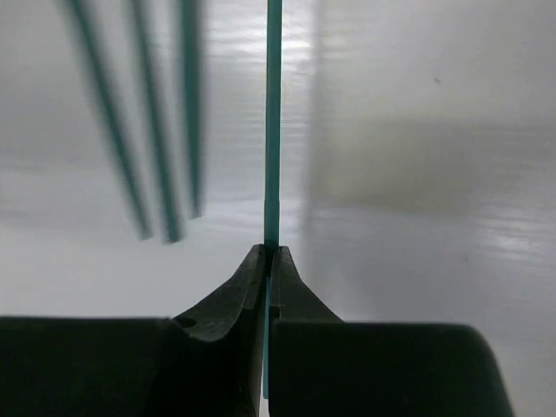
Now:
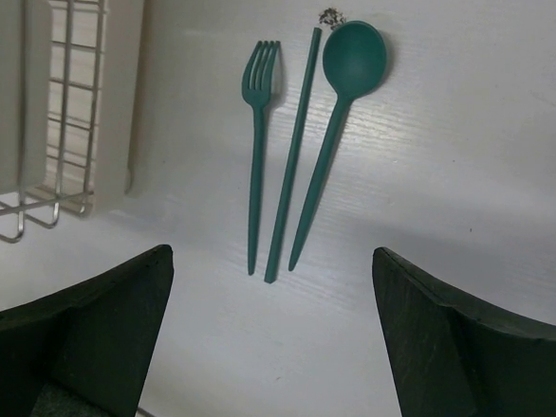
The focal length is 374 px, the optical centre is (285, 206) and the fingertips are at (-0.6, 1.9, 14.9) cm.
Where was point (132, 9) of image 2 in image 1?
out of view
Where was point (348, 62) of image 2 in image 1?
out of view
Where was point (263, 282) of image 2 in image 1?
[169, 243]
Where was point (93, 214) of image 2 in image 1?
out of view
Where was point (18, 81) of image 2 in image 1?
out of view
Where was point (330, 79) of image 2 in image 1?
out of view
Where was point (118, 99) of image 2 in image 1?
out of view
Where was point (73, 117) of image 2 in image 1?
out of view
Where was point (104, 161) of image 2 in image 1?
out of view
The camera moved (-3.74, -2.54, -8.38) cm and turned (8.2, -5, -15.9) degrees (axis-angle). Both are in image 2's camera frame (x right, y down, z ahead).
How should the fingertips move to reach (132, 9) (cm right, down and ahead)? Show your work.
Same point in image 1: out of view, so can't triangulate
Depth ≈ 27.9 cm
Right of the camera ≈ -11.6 cm
Down from the camera ≈ -14.9 cm
Offset = (right, down, depth) − fingertips = (-11.6, -14.9, 27.9) − (-0.6, 1.9, 14.9) = (-11.0, -16.8, 13.0) cm
Between the fingers? no
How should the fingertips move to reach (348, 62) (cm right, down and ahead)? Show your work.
Same point in image 1: out of view, so can't triangulate
Depth ≈ 23.4 cm
Right of the camera = (x − centre x) × depth / focal length = (348 − 285) × 23.4 / 374 = 3.9 cm
Down from the camera = (y − centre y) × depth / focal length = (62 − 206) × 23.4 / 374 = -9.0 cm
Offset = (right, down, depth) − fingertips = (3.9, -9.0, 23.4) − (-0.6, 1.9, 14.9) = (4.5, -10.9, 8.5) cm
Between the fingers? no
